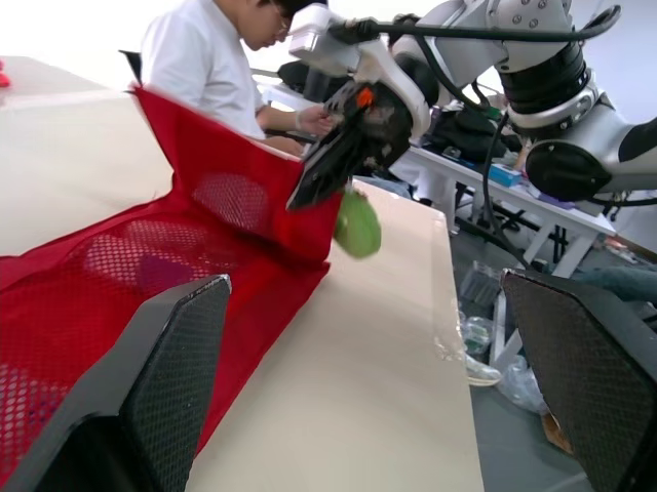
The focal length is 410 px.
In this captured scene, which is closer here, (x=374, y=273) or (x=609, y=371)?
(x=609, y=371)

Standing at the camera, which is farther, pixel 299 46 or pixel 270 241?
pixel 270 241

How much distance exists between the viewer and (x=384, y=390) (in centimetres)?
27.4

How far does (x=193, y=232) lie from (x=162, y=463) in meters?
0.28

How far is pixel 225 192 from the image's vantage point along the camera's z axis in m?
0.32

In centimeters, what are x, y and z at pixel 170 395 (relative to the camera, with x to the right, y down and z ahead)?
(-2.7, 2.5, 6.7)

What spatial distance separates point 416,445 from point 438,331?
13.3cm

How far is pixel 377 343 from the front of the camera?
12.43 inches

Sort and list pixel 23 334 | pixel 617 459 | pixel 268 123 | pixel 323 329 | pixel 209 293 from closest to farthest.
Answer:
pixel 617 459, pixel 209 293, pixel 23 334, pixel 323 329, pixel 268 123

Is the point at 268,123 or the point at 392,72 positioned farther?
the point at 268,123

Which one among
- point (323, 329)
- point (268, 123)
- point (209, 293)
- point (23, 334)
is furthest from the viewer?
point (268, 123)

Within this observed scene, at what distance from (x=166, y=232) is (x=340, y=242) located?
138mm

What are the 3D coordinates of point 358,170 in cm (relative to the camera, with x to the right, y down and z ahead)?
(2.0, -5.6, 28.6)

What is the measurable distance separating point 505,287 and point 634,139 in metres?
0.29

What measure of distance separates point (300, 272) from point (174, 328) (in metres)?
0.28

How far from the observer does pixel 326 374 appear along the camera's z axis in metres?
0.27

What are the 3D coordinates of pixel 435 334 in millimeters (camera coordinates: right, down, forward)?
(92, 75, 352)

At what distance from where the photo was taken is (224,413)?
217mm

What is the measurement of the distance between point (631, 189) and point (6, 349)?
1.393 feet

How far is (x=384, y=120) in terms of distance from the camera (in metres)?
0.26

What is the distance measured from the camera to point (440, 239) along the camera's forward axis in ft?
1.83

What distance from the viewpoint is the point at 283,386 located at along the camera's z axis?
0.811 feet

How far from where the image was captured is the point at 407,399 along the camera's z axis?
0.898 feet
